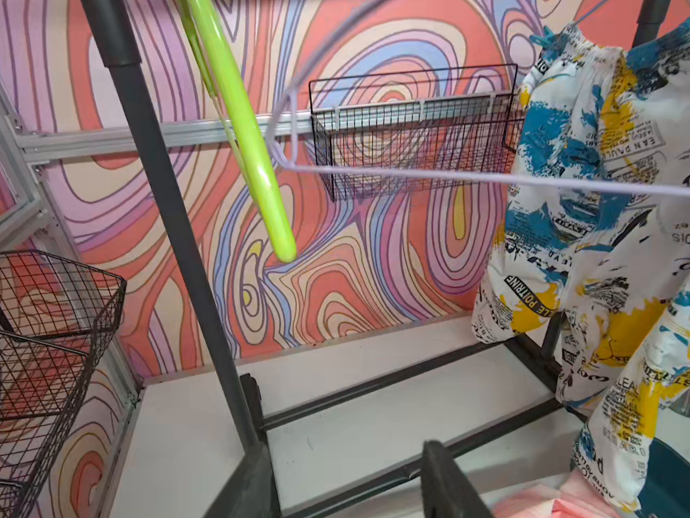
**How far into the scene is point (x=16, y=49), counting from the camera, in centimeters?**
Around 48 centimeters

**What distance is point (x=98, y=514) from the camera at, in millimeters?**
Around 562 millimeters

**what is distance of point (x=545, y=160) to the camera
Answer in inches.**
Around 18 inches

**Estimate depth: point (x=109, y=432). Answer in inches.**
Around 26 inches

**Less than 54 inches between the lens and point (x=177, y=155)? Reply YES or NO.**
YES

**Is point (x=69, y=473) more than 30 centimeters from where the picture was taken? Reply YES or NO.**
YES

